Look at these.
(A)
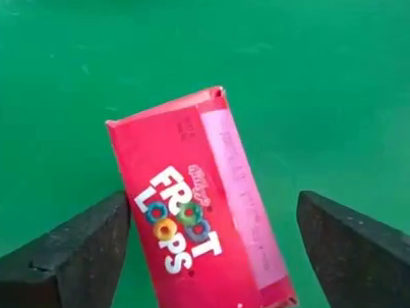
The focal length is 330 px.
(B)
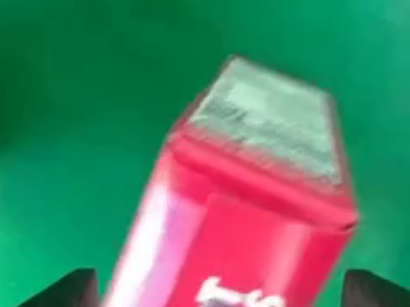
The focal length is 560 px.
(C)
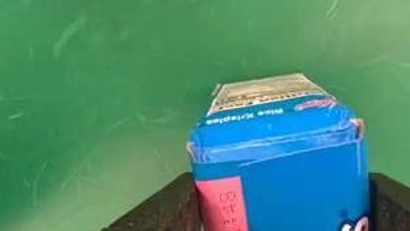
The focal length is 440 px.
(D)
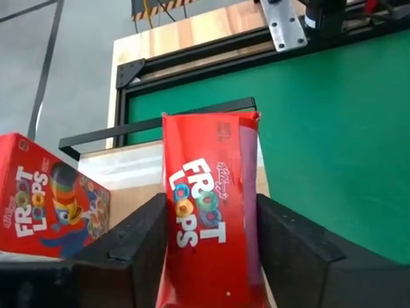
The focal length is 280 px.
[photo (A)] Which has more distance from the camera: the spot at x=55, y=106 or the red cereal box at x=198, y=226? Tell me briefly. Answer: The more distant is the spot at x=55, y=106.
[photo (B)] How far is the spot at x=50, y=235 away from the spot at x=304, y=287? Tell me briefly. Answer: It's about 18.1 centimetres.
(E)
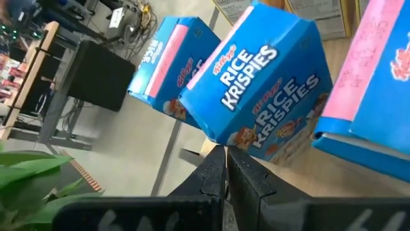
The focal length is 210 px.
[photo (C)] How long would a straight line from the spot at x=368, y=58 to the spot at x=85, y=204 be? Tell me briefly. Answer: Somewhere around 16.4 centimetres.
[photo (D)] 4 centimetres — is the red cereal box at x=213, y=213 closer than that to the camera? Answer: No.
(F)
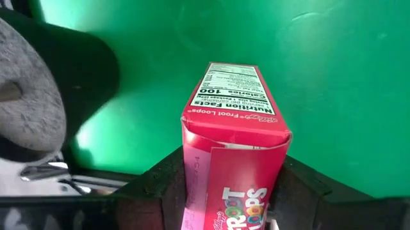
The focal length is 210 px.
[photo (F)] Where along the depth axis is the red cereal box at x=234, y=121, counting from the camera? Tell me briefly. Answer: 7.4 centimetres.
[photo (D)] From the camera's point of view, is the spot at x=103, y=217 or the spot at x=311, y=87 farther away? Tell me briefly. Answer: It would be the spot at x=311, y=87.
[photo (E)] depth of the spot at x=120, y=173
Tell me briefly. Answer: 198.7 centimetres.
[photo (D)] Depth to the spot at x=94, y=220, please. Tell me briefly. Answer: Maybe 23.3 centimetres.
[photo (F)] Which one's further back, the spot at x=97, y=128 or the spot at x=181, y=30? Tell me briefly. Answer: The spot at x=97, y=128 lies farther out.
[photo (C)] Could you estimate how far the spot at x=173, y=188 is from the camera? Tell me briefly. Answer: I'd estimate 9.6 centimetres.
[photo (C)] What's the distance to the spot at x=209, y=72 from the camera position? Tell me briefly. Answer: Around 21.7 centimetres.
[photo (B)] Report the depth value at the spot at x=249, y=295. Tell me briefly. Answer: Its depth is about 11.1 centimetres.
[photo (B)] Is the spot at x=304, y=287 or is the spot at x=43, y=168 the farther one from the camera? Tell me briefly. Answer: The spot at x=43, y=168 is farther.
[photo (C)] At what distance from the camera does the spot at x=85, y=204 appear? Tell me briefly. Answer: 23.7 centimetres.
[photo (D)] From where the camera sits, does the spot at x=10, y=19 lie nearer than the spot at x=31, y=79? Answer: No.
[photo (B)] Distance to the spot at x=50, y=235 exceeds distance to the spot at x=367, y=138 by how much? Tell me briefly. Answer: About 3.6 centimetres further away.
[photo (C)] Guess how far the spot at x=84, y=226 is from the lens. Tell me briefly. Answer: I'd estimate 23.9 centimetres.
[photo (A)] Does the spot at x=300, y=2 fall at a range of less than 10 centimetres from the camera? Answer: No.
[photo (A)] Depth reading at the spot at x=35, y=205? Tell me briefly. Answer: The spot at x=35, y=205 sits about 21.3 centimetres away.
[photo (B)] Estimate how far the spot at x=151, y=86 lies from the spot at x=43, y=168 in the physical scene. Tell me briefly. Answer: Best guess: 6.6 centimetres.
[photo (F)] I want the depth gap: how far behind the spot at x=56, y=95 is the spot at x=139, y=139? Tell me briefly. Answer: The gap is 11.3 centimetres.
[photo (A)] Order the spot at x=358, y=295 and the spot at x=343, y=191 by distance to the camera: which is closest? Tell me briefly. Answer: Should be the spot at x=358, y=295.
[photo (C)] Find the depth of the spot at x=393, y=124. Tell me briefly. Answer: Close to 21.3 centimetres.
